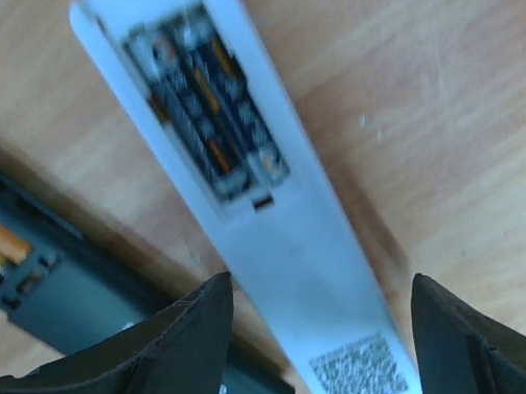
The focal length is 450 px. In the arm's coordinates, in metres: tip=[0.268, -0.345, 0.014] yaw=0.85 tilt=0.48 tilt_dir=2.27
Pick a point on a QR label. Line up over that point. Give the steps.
QR label: pixel (361, 379)
Going straight down, the gripper lands at: (320, 280)
Gap right in the image: about 0.013 m
Gap up in the image: about -0.028 m
Image right, in the arm's axes = (cos(yaw), sin(yaw)) = (cos(0.85), sin(0.85)) = (0.660, 0.751)
Image up, in the arm's axes = (-sin(yaw), cos(yaw)) = (-0.751, 0.660)
Move = gap right * image right + gap up * image up = 0.013 * (0.660, 0.751) + (-0.028) * (-0.751, 0.660) = (0.030, -0.009) m
New position = tip + move = (0.268, -0.345) + (0.030, -0.009) = (0.298, -0.354) m
Length of the move = sqrt(0.030^2 + (-0.009)^2) = 0.031 m
Lined up before moving (within 0.02 m)? 0.031 >= 0.02, so no
